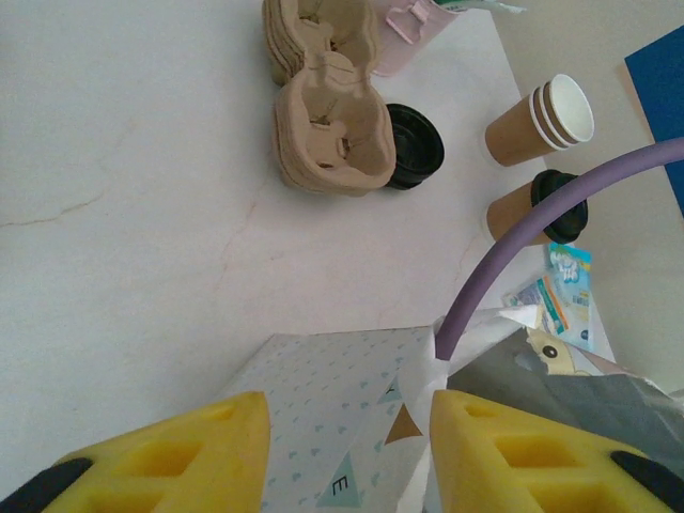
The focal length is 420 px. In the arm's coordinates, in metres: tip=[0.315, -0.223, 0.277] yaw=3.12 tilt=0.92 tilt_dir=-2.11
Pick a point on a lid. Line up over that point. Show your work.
Lid: at (419, 144)
Going straight down, the gripper lands at: (152, 400)
Error right in the picture: about 0.237 m
Error up in the picture: about 0.269 m
Picture right, in the arm's axes = (cos(yaw), sin(yaw)) = (cos(3.12), sin(3.12)) = (-1.000, 0.022)
Picture up, in the arm's axes = (-sin(yaw), cos(yaw)) = (-0.022, -1.000)
Move = error right * picture right + error up * picture up = 0.237 * (-1.000, 0.022) + 0.269 * (-0.022, -1.000) = (-0.243, -0.264) m
Goal = tip + move = (0.315, -0.223) + (-0.243, -0.264) = (0.072, -0.487) m
Length of the move = sqrt((-0.243)^2 + (-0.264)^2) = 0.359 m
Lined up already (within 0.02 m)? 0.359 >= 0.02, so no
